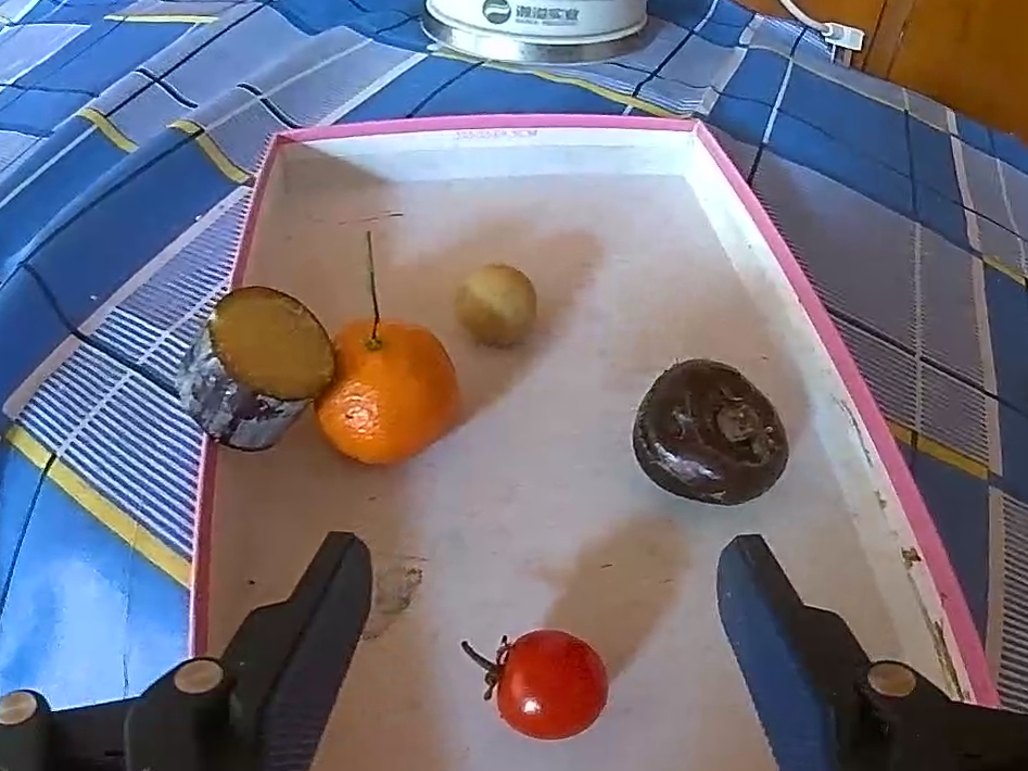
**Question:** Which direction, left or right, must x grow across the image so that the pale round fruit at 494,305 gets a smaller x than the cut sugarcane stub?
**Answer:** left

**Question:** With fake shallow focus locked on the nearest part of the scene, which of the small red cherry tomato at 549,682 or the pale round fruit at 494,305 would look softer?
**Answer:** the pale round fruit

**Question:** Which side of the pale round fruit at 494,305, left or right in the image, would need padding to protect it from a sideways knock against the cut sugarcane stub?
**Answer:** left

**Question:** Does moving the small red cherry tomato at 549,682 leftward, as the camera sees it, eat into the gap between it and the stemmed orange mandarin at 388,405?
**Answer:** yes

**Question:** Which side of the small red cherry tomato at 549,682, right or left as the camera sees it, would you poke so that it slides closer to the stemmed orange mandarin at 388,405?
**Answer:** right

